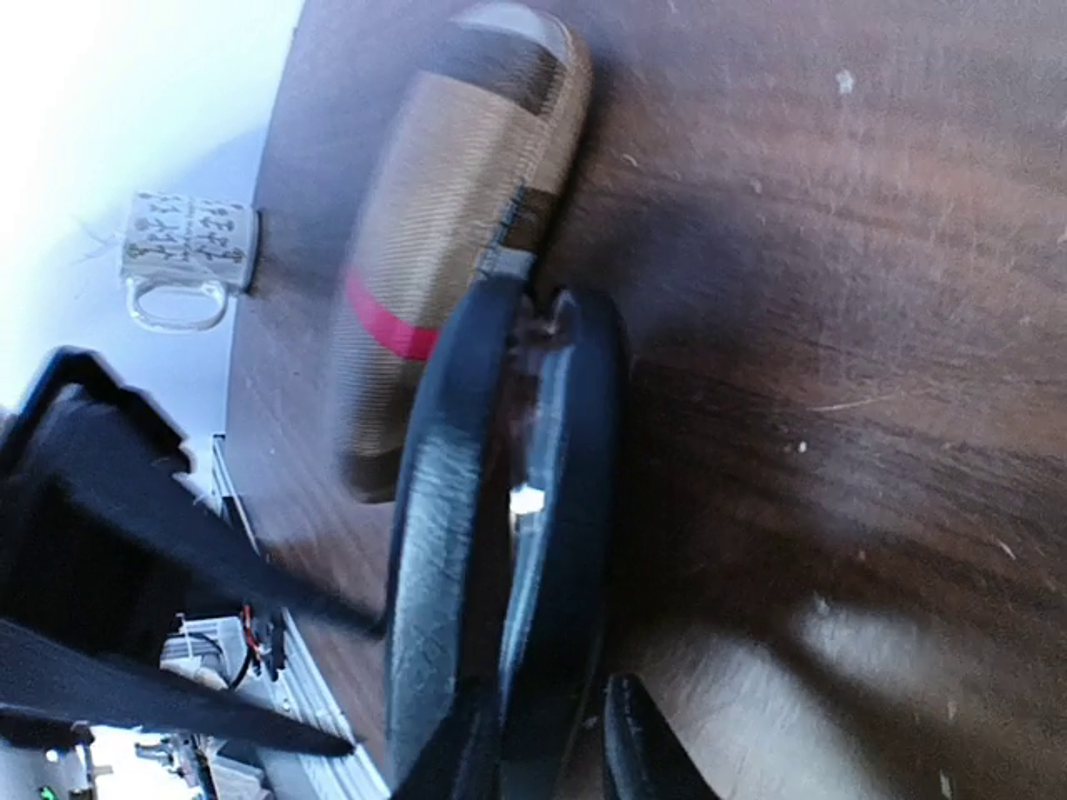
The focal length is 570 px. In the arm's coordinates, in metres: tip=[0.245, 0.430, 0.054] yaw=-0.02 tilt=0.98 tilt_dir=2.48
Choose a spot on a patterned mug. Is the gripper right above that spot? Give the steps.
Patterned mug: pixel (185, 250)
Where the gripper would land: (678, 648)
Offset right in the picture ≈ -0.393 m
Offset up in the picture ≈ 0.208 m
Picture right, in the arm's axes = (cos(yaw), sin(yaw)) = (cos(-0.02), sin(-0.02)) = (1.000, -0.020)
Picture up, in the arm's axes = (-sin(yaw), cos(yaw)) = (0.020, 1.000)
Move = offset right × picture right + offset up × picture up = -0.393 × (1.000, -0.020) + 0.208 × (0.020, 1.000) = (-0.389, 0.216) m
New position = tip + move = (0.245, 0.430) + (-0.389, 0.216) = (-0.144, 0.646) m
Distance to move = √((-0.389)² + 0.216²) = 0.445 m
Lined up (within 0.02 m)? 0.445 ≥ 0.02, so no
